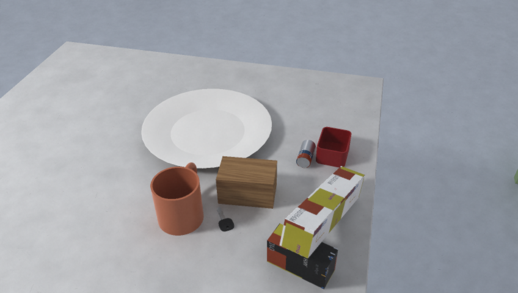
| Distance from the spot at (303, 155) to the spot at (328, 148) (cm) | 7 cm |
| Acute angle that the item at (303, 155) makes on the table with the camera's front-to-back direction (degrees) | 16 degrees |
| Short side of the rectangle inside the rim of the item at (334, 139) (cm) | 5 cm |
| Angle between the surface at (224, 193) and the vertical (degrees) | 0 degrees |
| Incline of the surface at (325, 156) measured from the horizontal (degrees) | 90 degrees |
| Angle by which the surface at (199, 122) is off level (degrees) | 0 degrees |
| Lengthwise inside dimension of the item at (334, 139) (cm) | 6 cm |
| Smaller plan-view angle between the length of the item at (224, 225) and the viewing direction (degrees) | 21 degrees |
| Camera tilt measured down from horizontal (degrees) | 40 degrees |
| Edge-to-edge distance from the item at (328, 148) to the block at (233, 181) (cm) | 9 cm |
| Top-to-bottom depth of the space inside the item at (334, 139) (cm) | 3 cm |
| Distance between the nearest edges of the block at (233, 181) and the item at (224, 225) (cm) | 1 cm |
